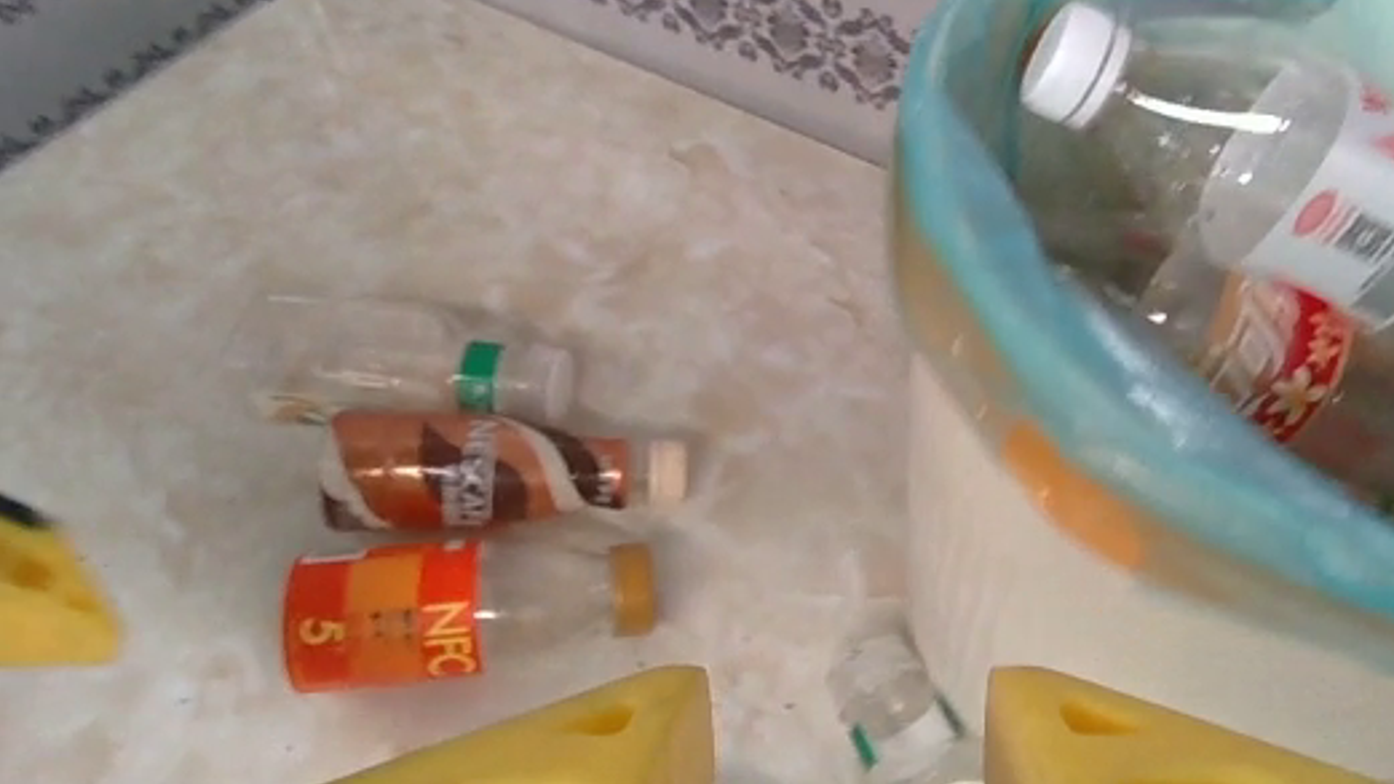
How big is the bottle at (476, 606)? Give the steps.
Real size ≈ 14.9 cm
Edges: (284, 626), (656, 588)
Size in pixels = √((656 - 284)² + (626 - 588)²) = 374 px
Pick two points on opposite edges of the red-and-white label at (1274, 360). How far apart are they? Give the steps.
Real size ≈ 4.3 cm
Edges: (1209, 337), (1338, 383)
Size in pixels = √((1338 - 1209)² + (383 - 337)²) = 137 px
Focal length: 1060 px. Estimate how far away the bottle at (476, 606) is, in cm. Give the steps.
Depth = focal length × real size / size in pixels = 1060 × 14.9 / 374 = 42.2 cm
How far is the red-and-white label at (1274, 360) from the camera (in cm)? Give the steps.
Depth = focal length × real size / size in pixels = 1060 × 4.3 / 137 = 33.3 cm
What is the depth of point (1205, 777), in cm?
7.0
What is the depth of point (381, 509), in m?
0.47
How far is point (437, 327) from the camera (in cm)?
53.9
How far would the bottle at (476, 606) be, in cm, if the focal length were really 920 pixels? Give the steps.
Depth = focal length × real size / size in pixels = 920 × 14.9 / 374 = 36.7 cm
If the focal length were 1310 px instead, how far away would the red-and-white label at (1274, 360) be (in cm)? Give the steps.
Depth = focal length × real size / size in pixels = 1310 × 4.3 / 137 = 41.1 cm
